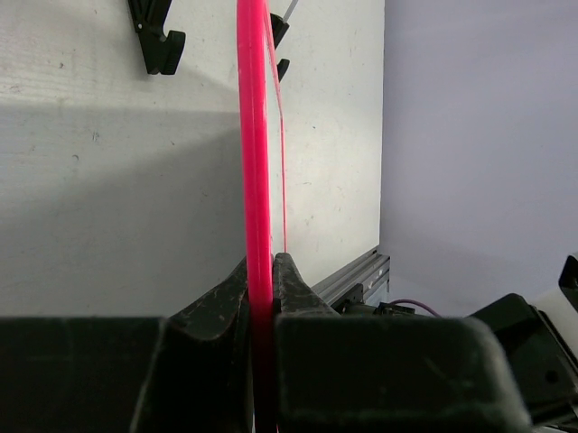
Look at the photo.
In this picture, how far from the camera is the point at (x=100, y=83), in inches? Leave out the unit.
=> 9.3
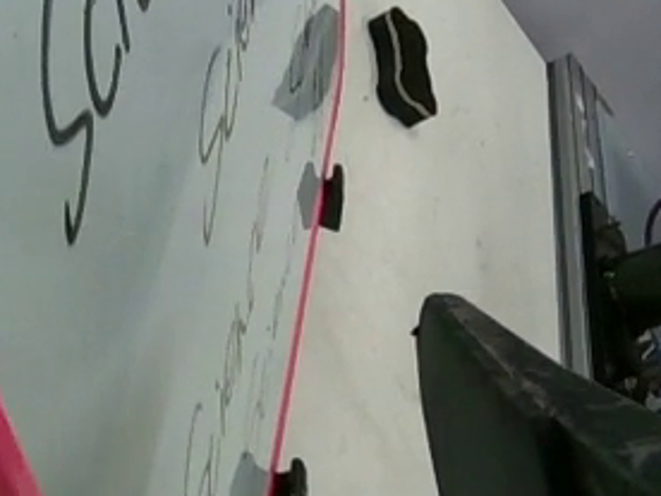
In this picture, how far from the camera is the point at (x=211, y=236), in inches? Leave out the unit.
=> 7.5
